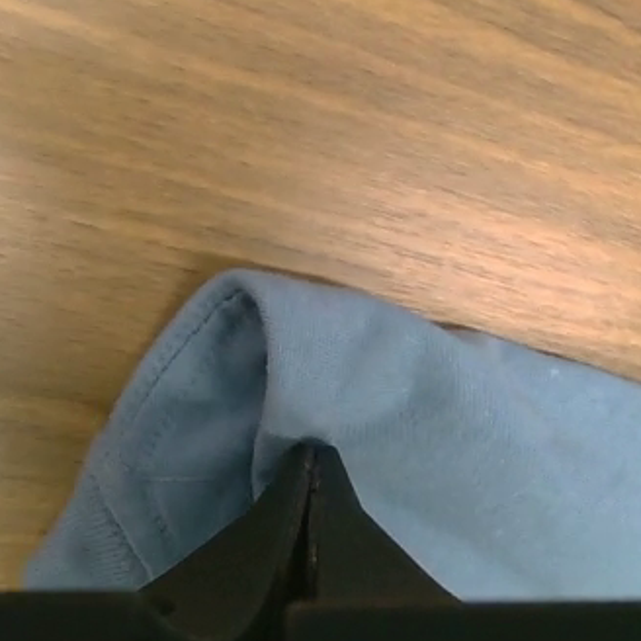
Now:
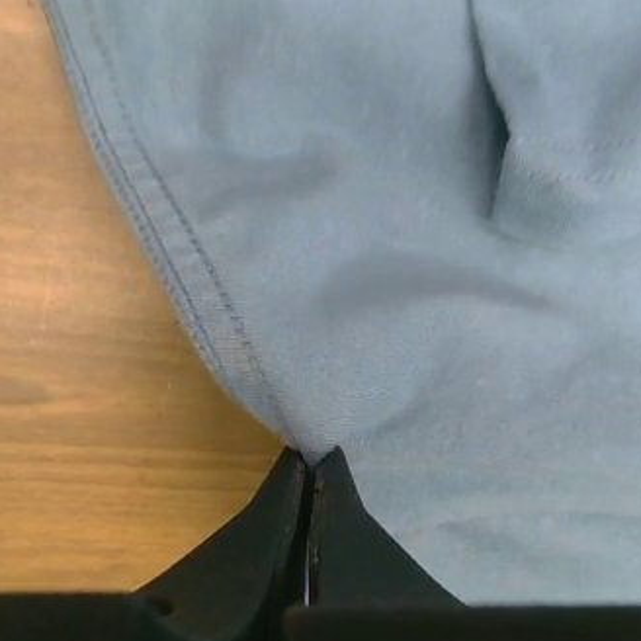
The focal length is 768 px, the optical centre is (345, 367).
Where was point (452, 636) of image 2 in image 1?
on the gripper
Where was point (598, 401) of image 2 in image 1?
out of view
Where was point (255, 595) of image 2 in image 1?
on the gripper
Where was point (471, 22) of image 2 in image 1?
out of view
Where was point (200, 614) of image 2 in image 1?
on the gripper
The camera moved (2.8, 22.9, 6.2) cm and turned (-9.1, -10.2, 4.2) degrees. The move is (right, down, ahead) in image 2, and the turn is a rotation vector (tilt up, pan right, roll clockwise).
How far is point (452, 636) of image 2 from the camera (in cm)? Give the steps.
In image 1: it moves with the camera, so can't triangulate
Depth ≈ 3.3 cm
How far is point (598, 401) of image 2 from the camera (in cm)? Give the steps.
In image 1: out of view, so can't triangulate
Depth ≈ 19.9 cm
